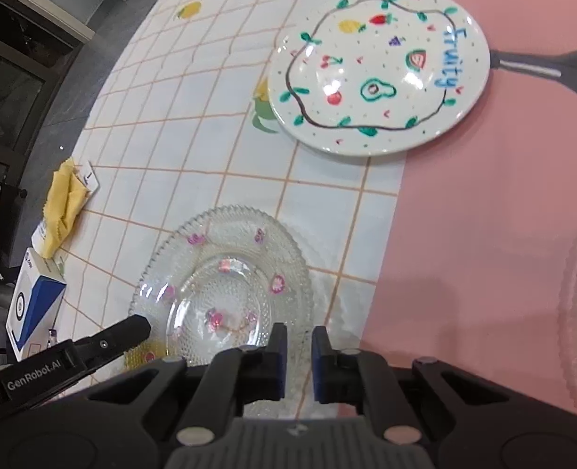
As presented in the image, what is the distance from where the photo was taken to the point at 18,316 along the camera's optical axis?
30.2 cm

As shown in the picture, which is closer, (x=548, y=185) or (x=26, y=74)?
(x=548, y=185)

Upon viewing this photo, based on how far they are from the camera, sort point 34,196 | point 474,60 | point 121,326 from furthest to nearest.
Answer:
point 34,196 → point 121,326 → point 474,60

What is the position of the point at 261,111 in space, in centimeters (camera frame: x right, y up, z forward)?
(-1.9, 8.6, 23.8)

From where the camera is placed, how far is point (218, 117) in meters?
0.258

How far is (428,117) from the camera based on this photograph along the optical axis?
172 millimetres

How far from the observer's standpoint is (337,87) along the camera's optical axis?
0.684ft

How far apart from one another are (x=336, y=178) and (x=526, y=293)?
11.9 centimetres

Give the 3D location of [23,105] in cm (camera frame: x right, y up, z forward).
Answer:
(-162.0, 80.8, 160.6)

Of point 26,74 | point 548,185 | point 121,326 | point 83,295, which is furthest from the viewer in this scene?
point 26,74

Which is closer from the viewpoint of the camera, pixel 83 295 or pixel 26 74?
pixel 83 295

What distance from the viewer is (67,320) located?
29.9 centimetres

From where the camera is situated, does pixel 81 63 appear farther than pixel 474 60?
Yes

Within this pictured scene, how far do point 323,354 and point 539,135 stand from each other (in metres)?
0.158

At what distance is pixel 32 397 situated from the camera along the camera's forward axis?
124mm

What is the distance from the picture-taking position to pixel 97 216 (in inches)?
12.11

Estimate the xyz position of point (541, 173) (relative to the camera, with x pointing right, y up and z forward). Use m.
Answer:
(0.128, 0.033, 0.144)

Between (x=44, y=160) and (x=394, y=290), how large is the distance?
6.009ft

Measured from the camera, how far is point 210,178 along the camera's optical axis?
0.244 metres

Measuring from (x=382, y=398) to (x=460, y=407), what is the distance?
0.68 inches

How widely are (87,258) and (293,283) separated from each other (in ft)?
0.752

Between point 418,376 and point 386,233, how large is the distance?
0.104 meters

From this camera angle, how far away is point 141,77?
1.122 ft
